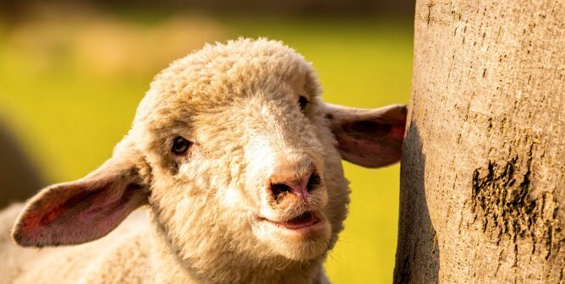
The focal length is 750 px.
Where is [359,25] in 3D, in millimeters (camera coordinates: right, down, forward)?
(2271, -3450, 22219)

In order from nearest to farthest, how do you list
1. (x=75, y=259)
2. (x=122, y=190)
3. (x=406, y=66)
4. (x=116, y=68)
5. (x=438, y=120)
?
(x=438, y=120)
(x=122, y=190)
(x=75, y=259)
(x=406, y=66)
(x=116, y=68)

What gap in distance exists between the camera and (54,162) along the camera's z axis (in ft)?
38.0

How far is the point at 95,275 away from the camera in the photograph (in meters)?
3.57

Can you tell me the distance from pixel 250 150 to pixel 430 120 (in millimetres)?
638

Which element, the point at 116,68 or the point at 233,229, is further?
the point at 116,68

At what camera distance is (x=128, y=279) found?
346 cm

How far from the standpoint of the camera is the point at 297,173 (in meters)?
2.43

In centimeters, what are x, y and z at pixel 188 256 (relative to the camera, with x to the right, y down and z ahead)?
(-37, 45, 293)

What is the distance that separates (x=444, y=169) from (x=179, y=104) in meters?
1.02

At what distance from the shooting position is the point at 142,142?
298cm

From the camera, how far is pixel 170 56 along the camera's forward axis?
19.6 metres

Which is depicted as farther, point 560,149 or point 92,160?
point 92,160

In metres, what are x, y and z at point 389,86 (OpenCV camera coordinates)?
(1.99, -1.03, 13.95)

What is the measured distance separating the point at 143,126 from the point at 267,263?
0.73 m

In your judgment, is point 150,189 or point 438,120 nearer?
point 438,120

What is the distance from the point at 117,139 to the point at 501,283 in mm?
11014

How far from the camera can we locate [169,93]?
2.89 metres

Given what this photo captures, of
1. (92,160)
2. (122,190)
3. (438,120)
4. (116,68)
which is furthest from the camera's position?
(116,68)

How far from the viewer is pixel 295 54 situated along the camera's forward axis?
10.2 ft

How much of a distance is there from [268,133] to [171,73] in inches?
21.5

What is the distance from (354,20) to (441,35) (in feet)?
66.9

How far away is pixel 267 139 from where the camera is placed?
264 centimetres
